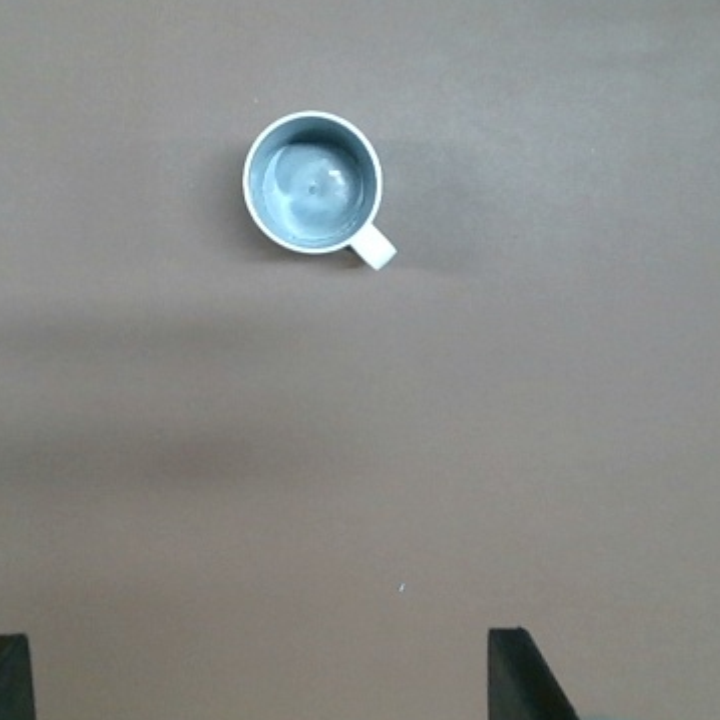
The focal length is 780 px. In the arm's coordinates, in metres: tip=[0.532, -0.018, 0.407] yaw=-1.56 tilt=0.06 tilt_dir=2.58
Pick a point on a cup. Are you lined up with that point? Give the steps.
Cup: pixel (311, 175)
Spot straight below the gripper: (311, 349)
Gap right in the picture ≈ 0.001 m
Gap up in the picture ≈ 0.124 m
Picture right, in the arm's axes = (cos(yaw), sin(yaw)) = (cos(-1.56), sin(-1.56)) = (0.011, -1.000)
Picture up, in the arm's axes = (-sin(yaw), cos(yaw)) = (1.000, 0.011)
Move = gap right · picture right + gap up · picture up = 0.001 · (0.011, -1.000) + 0.124 · (1.000, 0.011) = (0.124, 0.000) m
New position = tip + move = (0.532, -0.018) + (0.124, 0.000) = (0.656, -0.018) m
Length of the move = √(0.124² + 0.000²) = 0.124 m
Lined up (within 0.02 m)? 0.124 ≥ 0.02, so no
